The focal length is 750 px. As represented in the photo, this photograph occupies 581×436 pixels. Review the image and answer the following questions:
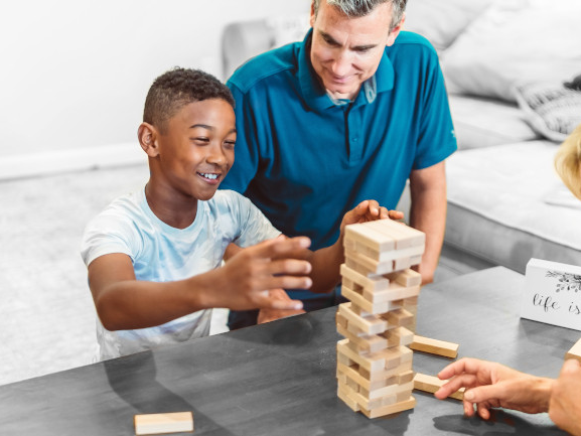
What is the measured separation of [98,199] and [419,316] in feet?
7.80

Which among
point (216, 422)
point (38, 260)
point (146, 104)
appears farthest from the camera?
point (38, 260)

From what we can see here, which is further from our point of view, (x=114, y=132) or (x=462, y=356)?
(x=114, y=132)

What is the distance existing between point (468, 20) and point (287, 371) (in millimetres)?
2560

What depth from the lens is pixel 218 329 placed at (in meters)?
2.35

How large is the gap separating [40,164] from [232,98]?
2.56 metres

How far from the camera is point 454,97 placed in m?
3.07

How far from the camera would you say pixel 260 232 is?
149 cm

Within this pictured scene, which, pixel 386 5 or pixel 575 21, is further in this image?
pixel 575 21

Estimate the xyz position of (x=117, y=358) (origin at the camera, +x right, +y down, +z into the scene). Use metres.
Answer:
(-0.26, 0.21, 1.11)

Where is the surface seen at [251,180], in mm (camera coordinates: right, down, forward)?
(-85, -81, 1638)

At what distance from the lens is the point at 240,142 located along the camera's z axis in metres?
1.55

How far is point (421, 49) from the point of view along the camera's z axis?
5.41ft

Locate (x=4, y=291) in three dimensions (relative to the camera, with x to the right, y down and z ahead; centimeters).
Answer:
(-98, 25, 257)

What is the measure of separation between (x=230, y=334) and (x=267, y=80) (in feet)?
1.90

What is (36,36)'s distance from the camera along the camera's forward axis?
11.7 feet

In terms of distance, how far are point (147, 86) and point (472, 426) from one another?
319cm

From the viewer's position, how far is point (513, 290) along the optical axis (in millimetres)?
1418

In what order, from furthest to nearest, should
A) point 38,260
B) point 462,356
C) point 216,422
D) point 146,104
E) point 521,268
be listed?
1. point 38,260
2. point 521,268
3. point 146,104
4. point 462,356
5. point 216,422

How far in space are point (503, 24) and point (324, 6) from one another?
1818 millimetres

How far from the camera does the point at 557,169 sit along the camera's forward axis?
1.09 metres

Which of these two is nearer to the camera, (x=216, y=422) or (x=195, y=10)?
(x=216, y=422)

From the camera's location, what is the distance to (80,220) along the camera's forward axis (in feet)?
10.4
